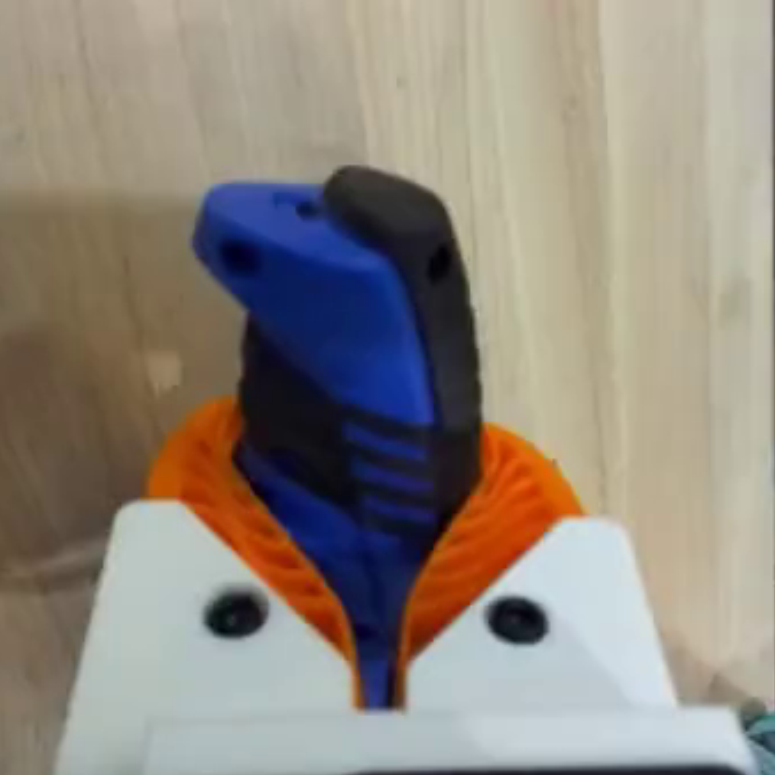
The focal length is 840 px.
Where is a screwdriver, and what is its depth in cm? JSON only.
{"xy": [347, 345], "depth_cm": 15.1}
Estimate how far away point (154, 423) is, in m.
0.213
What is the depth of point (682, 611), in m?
0.346
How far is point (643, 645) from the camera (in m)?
0.136
